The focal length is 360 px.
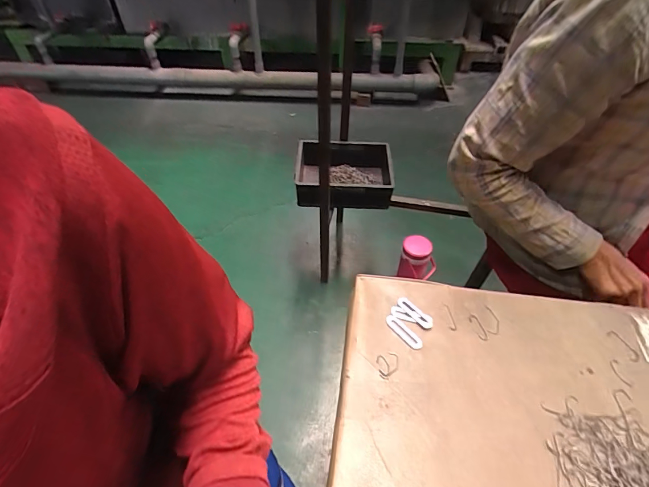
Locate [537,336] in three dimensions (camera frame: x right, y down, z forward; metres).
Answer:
(0.278, 0.121, 0.472)

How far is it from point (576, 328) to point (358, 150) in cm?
104.2

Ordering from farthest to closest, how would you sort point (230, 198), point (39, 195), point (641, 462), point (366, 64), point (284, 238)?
point (366, 64) → point (230, 198) → point (284, 238) → point (641, 462) → point (39, 195)

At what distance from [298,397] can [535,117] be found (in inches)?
41.77

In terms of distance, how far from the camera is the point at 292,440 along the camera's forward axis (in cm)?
110.9

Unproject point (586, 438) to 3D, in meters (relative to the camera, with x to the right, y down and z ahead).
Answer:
(0.280, 0.208, 0.386)

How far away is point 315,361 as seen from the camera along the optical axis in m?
1.29

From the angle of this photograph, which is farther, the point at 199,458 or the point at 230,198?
the point at 230,198

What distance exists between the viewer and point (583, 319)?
0.49 m

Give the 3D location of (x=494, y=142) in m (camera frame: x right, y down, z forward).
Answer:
(0.227, -0.135, 0.484)

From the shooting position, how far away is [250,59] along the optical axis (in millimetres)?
2540

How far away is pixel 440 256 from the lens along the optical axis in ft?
6.00

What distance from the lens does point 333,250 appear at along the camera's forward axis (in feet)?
5.68

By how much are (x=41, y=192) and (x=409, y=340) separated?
0.42m

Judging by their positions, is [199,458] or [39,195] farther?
[199,458]

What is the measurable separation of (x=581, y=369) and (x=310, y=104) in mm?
2581

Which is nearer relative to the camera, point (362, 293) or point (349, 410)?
point (349, 410)

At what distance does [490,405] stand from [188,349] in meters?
0.34

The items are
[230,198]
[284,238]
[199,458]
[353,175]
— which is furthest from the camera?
[230,198]

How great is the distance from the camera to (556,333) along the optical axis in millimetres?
474

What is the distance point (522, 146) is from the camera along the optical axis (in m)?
0.47

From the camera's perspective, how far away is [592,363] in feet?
1.45

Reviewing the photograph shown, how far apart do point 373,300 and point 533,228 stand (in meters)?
0.26
